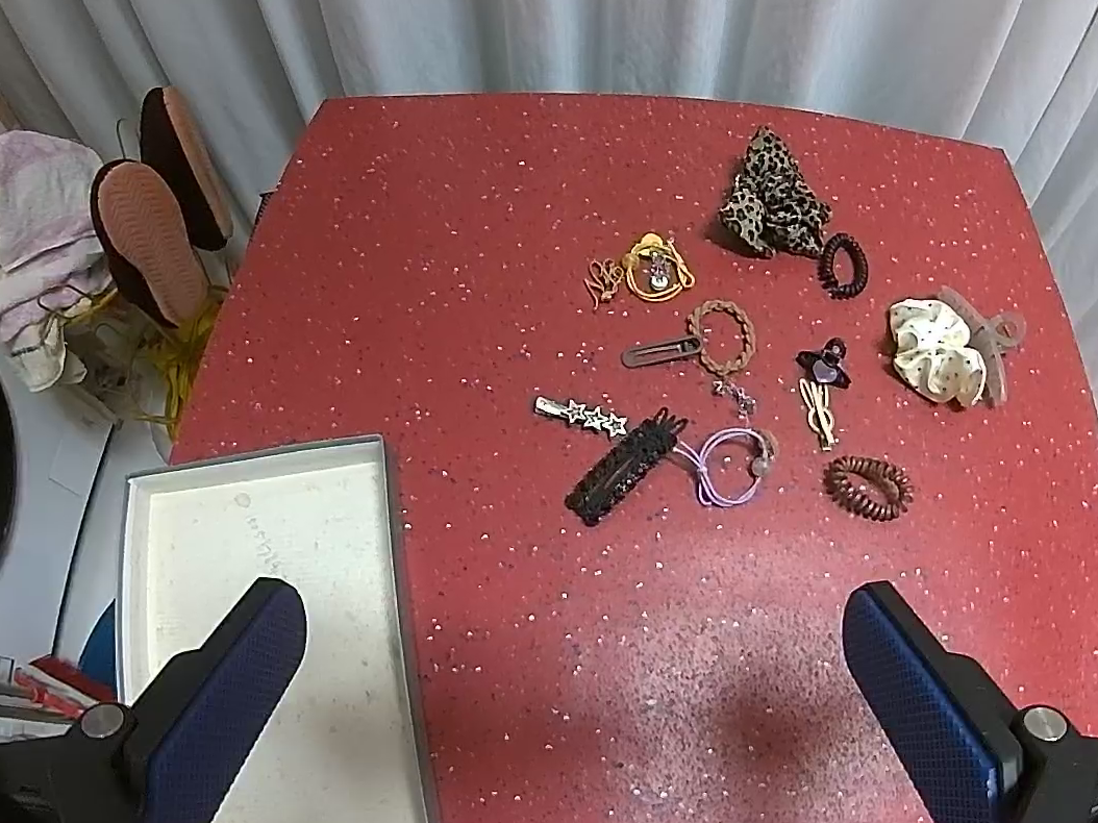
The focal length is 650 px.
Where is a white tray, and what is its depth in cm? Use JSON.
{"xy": [329, 677], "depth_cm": 36.0}
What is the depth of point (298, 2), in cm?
57.6
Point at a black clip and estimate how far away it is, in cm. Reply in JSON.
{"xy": [622, 475], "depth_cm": 40.9}
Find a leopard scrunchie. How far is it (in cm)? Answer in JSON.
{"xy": [773, 199], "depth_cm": 48.4}
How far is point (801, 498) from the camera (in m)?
0.410
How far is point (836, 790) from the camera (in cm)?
32.3
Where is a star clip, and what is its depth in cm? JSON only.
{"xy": [582, 415], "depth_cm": 43.5}
